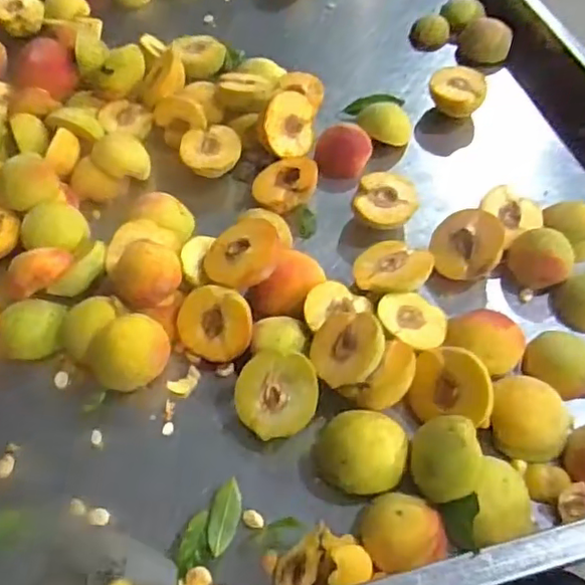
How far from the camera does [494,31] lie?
0.74 m

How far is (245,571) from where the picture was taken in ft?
1.34

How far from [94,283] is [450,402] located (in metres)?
0.32

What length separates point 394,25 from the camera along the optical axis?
2.680ft

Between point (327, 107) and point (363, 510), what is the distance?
46.8 centimetres

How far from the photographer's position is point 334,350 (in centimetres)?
46.7

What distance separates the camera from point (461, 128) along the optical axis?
27.40 inches

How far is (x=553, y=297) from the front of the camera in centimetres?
54.6

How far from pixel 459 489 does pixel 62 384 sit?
0.32 m

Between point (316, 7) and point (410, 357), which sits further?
point (316, 7)

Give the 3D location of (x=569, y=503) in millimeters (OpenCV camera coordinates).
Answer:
(196, 149, 436)

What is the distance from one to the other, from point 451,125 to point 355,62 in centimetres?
15.4

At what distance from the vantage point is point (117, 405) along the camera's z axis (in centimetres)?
48.3

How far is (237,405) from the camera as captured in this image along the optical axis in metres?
0.47

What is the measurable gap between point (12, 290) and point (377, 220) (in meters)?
0.33

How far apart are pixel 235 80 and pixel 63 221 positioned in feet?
0.79

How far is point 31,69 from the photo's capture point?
0.65 m

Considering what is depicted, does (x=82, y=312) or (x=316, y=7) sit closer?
(x=82, y=312)

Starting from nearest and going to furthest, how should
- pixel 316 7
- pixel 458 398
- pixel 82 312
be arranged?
pixel 458 398, pixel 82 312, pixel 316 7

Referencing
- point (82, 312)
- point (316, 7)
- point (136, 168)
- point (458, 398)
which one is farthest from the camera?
point (316, 7)

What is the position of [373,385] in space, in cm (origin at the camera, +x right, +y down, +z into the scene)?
(6.2, 7.1, 46.9)

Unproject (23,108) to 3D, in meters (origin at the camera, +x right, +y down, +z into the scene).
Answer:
(-0.272, -0.187, 0.623)

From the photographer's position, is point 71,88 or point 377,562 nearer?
point 377,562
